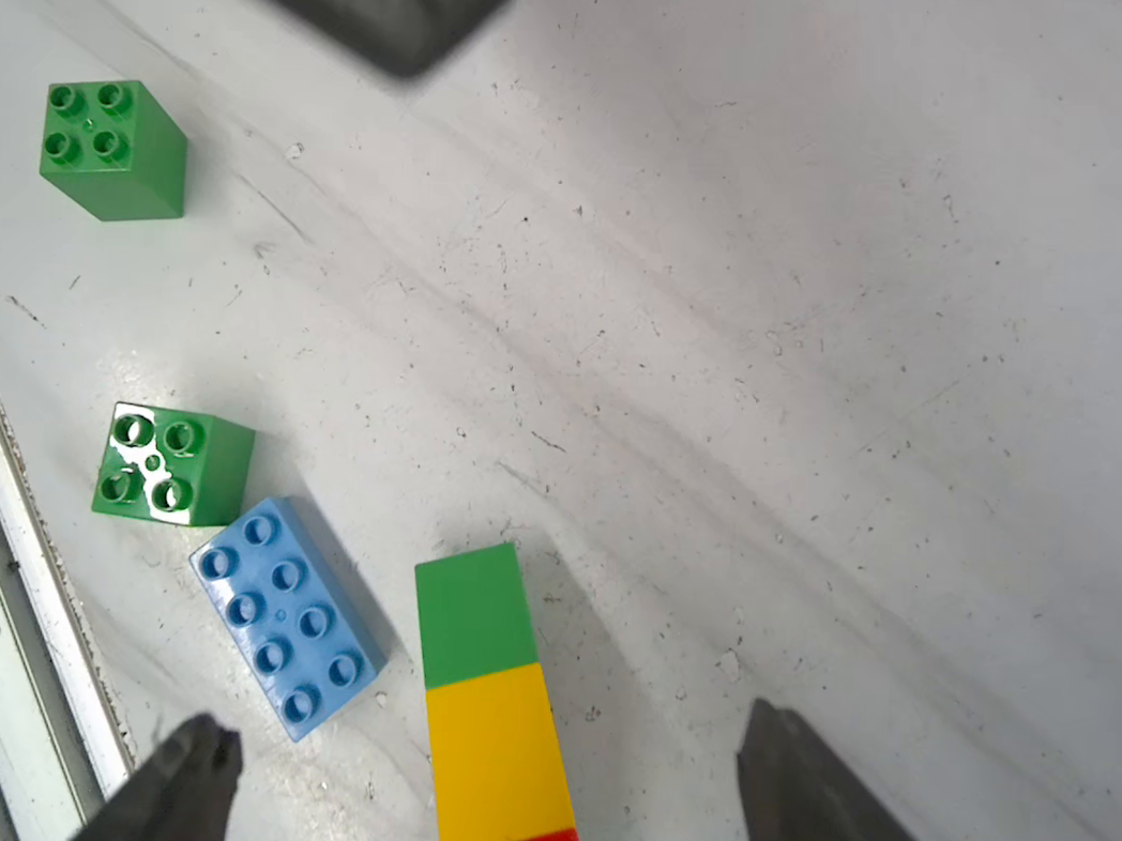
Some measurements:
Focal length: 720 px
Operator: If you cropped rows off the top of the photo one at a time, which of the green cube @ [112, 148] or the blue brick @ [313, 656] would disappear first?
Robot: the green cube
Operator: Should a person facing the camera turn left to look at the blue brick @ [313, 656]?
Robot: no
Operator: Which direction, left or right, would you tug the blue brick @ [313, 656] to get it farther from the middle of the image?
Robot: left
